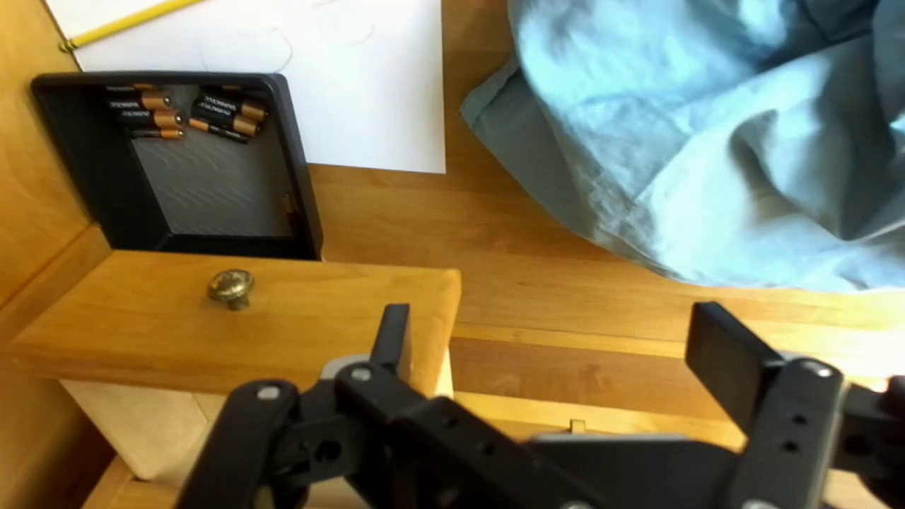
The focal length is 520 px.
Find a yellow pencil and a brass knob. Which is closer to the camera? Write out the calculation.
Yellow pencil: pixel (135, 23), depth: about 36.0 cm
Brass knob: pixel (231, 286), depth: about 24.9 cm
Depths: 24.9 < 36.0
Closer: brass knob
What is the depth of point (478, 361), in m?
0.533
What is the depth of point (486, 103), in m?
0.337
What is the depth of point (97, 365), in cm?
24.3
